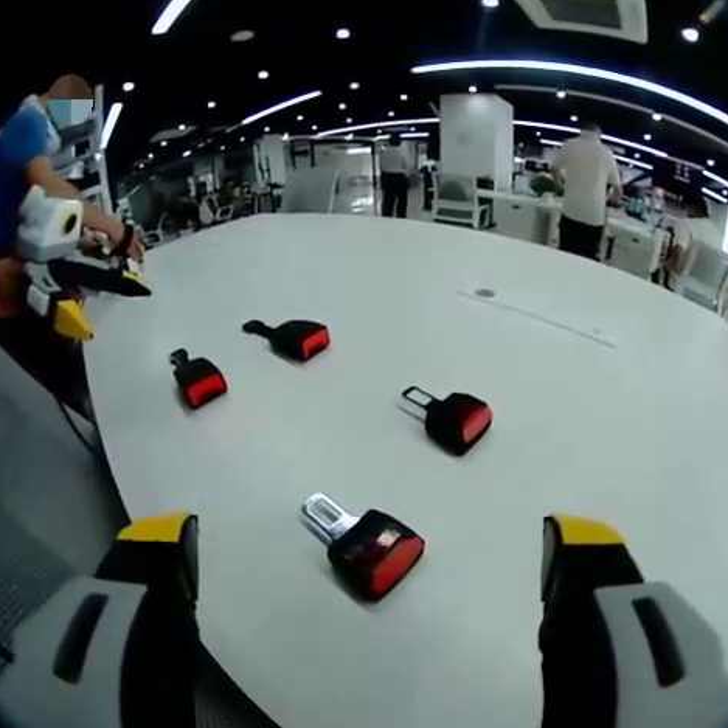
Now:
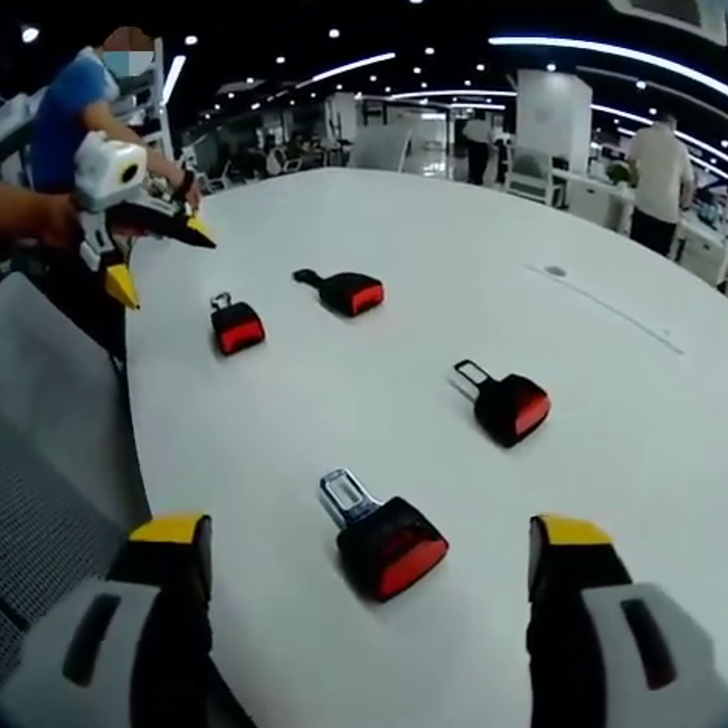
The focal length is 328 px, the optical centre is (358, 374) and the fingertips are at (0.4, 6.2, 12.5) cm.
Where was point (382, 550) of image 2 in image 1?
[365, 556]
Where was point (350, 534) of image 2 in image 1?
[336, 548]
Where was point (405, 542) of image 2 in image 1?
[386, 546]
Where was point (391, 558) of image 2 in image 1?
[376, 560]
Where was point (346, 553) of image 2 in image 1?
[336, 564]
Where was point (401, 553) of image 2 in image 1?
[383, 555]
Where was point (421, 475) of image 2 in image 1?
[387, 486]
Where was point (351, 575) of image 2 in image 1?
[344, 581]
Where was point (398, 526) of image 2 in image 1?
[377, 534]
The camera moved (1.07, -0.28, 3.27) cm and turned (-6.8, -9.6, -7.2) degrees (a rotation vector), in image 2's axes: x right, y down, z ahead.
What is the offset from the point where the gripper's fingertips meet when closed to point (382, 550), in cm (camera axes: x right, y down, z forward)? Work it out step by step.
Match in image 1: (365, 556)
Lens distortion: large, but it has little effect on this depth
Corrected for the turn = (365, 556) rotated by (6.8, 9.6, 7.2) degrees = (399, 513)
Shift in y = 513 - 550 = -37 px
Pixels from centre = 513 - 374 = 139 px
Depth = (focal length * move down - pixels from centre * move ahead) / shift = (328 * (-0.28) - 139 * 3.27) / (-37) = (-91.84 - 454.53) / (-37) = -546.37 / (-37) = 14.8 cm
Right of the camera ≈ 1.2 cm
Down from the camera ≈ 8.9 cm
Offset = (right, down, depth) - fingertips = (1.2, 8.9, 14.8) - (0.4, 6.2, 12.5) = (0.8, 2.7, 2.3) cm
Is that point where the fingertips would close? no
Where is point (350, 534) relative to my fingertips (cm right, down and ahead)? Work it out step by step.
Match in image 1: (336, 548)
Lens distortion: too large to triangulate
Depth by eye ≈ 16.1 cm
Right of the camera ≈ -0.4 cm
Down from the camera ≈ 8.6 cm
Offset = (right, down, depth) - fingertips = (-0.4, 8.6, 16.1) - (0.4, 6.2, 12.5) = (-0.8, 2.4, 3.6) cm
Is that point where the fingertips would close? no
